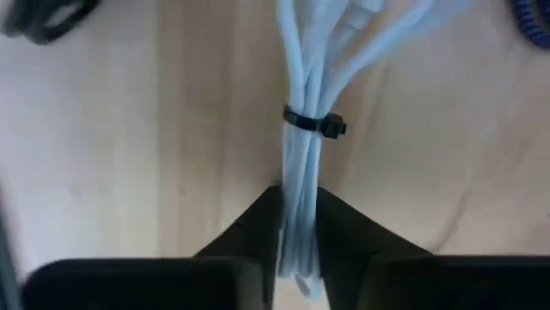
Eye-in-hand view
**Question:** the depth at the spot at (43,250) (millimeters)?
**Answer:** 119 mm

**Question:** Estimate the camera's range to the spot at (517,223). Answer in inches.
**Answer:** 3.9 in

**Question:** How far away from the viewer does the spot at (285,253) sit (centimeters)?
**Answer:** 9.7 cm

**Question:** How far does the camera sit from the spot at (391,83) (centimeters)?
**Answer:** 8.5 cm

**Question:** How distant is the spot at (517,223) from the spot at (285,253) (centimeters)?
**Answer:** 8.4 cm

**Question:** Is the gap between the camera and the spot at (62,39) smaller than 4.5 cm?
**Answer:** no

